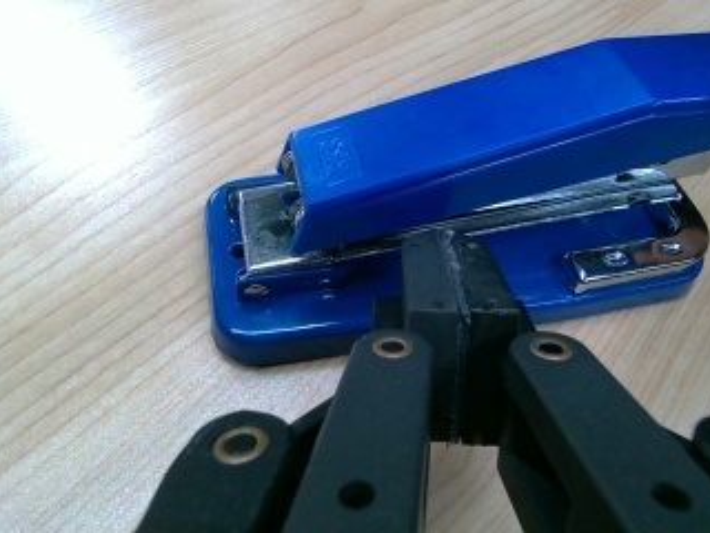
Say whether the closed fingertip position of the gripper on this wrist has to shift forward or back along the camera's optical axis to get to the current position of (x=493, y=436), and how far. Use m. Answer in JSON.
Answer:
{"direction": "back", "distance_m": 0.040}

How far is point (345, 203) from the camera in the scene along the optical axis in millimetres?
93

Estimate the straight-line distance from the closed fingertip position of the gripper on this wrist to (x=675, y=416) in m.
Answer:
0.069

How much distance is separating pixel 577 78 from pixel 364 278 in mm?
61

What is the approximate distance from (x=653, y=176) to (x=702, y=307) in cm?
4.2

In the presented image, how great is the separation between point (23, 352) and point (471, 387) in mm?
99

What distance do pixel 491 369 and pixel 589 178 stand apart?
0.052 m

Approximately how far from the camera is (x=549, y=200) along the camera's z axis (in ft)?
0.378

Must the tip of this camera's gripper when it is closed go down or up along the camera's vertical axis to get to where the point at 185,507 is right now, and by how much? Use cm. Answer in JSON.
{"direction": "down", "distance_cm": 2.0}

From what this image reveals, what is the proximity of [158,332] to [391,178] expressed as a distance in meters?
0.066

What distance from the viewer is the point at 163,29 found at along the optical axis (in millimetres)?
184

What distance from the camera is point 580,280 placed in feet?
0.376

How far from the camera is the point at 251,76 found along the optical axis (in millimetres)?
172

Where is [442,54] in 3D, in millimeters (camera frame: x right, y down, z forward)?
(35, -84, 189)

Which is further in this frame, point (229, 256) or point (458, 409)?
point (229, 256)

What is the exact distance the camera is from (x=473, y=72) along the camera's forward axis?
0.184m

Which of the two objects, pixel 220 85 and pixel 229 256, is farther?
pixel 220 85

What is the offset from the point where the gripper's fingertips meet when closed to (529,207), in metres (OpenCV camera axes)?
(0.024, -0.016, 0.004)

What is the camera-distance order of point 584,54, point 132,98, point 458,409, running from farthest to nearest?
point 132,98 → point 584,54 → point 458,409

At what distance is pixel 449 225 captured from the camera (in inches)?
4.02

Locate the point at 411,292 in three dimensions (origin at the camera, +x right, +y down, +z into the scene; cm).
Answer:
(0.9, 0.4, 7.6)

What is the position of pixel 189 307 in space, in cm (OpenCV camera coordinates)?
(-4.0, 1.0, 12.0)

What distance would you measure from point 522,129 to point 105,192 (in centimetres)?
11.2

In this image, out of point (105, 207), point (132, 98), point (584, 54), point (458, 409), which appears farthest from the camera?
point (132, 98)

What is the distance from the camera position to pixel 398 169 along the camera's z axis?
9.3 cm

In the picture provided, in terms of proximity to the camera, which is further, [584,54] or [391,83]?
[391,83]

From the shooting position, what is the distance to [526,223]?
0.116 meters
